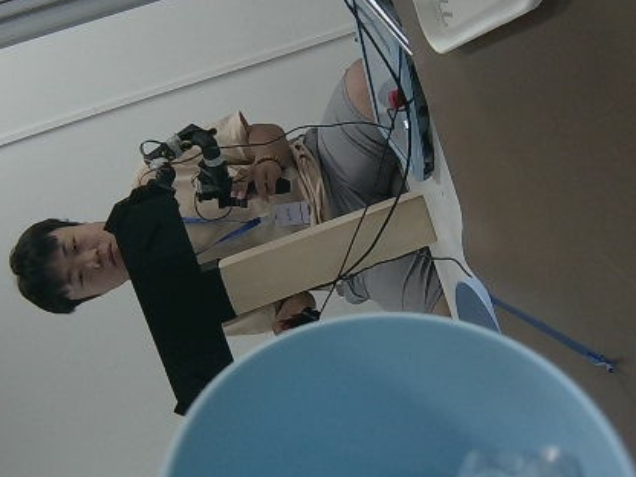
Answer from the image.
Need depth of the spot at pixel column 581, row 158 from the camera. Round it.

The camera sees the spot at pixel column 581, row 158 at a depth of 0.41 meters.

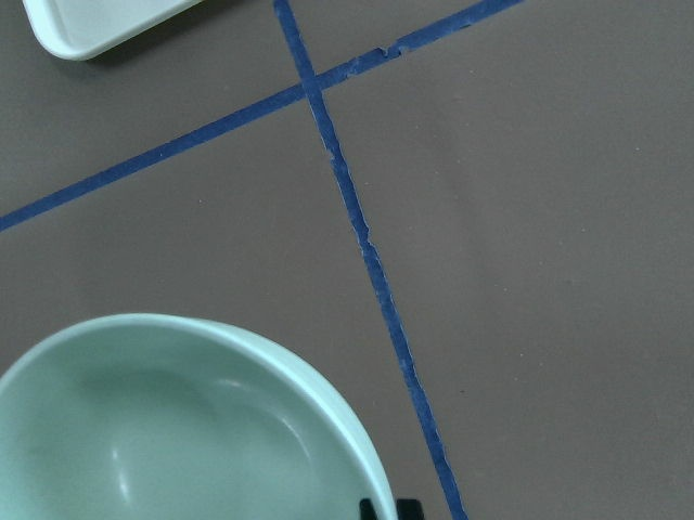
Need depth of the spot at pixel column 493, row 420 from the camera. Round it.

The camera sees the spot at pixel column 493, row 420 at a depth of 0.31 meters.

